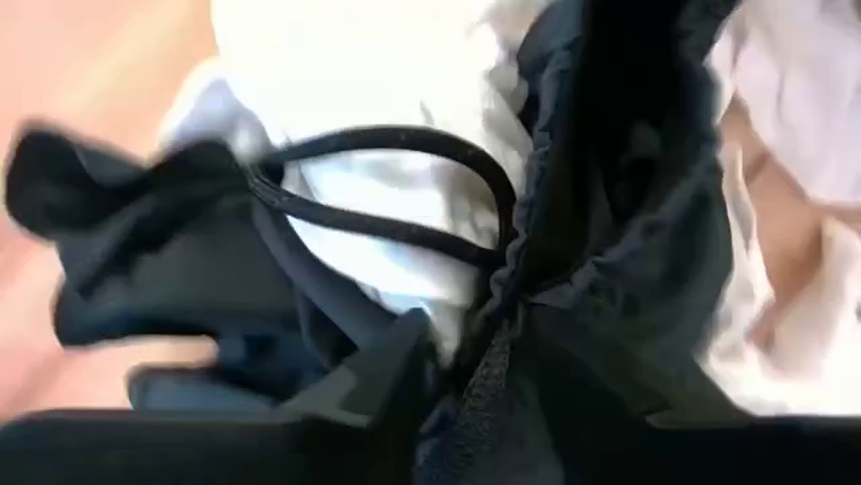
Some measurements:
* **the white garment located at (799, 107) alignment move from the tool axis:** 24.4 centimetres right, 4.4 centimetres up.
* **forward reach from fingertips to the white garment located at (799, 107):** 22.0 centimetres.
